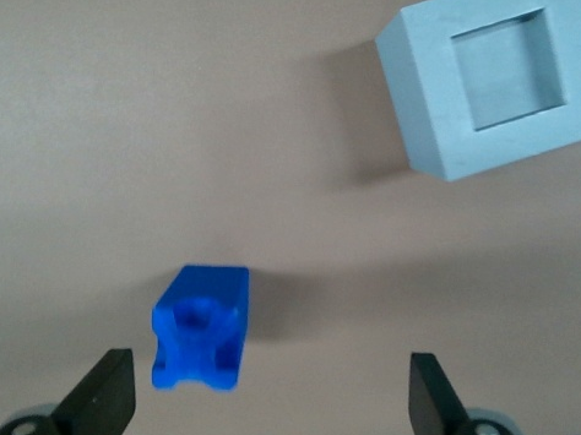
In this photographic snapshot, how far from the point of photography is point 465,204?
32.0 centimetres

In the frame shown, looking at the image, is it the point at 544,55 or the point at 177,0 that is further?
the point at 177,0

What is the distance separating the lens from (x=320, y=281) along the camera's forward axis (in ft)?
1.081

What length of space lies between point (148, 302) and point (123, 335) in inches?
1.19

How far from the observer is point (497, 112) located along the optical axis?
0.243 m

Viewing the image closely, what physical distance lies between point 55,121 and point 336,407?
0.275m

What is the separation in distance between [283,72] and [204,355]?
18.0 cm

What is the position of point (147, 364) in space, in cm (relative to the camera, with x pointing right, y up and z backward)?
(-10.0, -10.3, -34.0)

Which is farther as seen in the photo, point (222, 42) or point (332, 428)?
point (332, 428)

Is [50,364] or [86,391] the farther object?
[50,364]

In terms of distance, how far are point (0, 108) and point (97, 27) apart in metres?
0.083

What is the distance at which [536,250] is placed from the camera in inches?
12.76

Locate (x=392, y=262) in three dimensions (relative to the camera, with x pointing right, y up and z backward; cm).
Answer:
(7.1, -3.1, -32.7)

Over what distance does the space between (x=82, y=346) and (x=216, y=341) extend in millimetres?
140

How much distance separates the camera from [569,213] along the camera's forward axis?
320 millimetres

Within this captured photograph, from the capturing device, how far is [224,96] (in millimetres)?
308

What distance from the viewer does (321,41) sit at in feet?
0.989

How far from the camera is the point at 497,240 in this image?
1.061ft

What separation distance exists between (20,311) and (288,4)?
0.276 metres

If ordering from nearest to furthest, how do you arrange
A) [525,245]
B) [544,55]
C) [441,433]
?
[441,433] → [544,55] → [525,245]

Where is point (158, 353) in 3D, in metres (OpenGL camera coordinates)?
(-0.072, -0.074, -0.265)

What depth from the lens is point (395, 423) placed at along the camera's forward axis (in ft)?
1.137

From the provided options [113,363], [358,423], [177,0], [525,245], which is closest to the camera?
[113,363]
